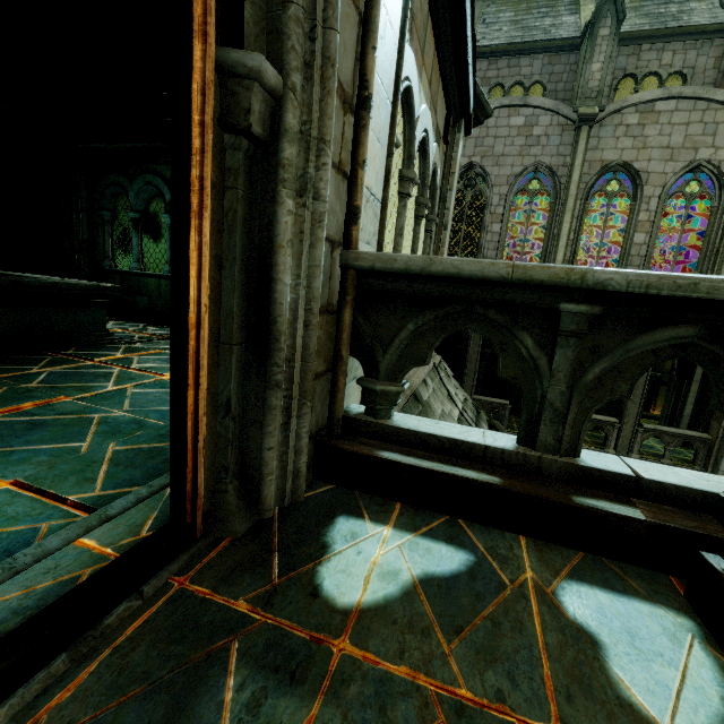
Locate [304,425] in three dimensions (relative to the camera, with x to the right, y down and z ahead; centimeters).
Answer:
(-28, 31, 175)

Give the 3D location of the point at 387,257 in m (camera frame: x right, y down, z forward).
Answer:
(0.13, -0.54, 1.88)

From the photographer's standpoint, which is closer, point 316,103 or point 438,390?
point 316,103

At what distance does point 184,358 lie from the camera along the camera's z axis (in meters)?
1.32

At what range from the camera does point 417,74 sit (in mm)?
3363

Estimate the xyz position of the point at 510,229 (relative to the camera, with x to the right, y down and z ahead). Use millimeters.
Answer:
(12835, -11469, 31234)

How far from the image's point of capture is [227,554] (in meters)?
1.42

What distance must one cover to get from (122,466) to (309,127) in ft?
7.10

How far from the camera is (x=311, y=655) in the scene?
3.50 feet

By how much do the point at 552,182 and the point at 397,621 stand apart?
764 inches

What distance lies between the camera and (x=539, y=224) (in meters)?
30.5

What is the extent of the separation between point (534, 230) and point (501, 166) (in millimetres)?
14935

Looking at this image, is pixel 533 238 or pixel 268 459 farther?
pixel 533 238

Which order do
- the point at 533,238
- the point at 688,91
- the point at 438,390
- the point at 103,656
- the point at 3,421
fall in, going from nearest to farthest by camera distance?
the point at 103,656 < the point at 3,421 < the point at 438,390 < the point at 688,91 < the point at 533,238

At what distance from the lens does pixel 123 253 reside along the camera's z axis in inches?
1754

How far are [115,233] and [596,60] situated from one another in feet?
62.7

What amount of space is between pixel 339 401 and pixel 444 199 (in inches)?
193

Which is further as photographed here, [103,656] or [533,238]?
[533,238]

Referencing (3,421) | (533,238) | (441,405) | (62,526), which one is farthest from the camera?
(533,238)

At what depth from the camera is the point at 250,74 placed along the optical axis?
1223mm

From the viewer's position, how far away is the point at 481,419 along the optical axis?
23.9 feet

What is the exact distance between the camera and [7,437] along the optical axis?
249 centimetres

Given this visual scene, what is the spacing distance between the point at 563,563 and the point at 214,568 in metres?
1.45
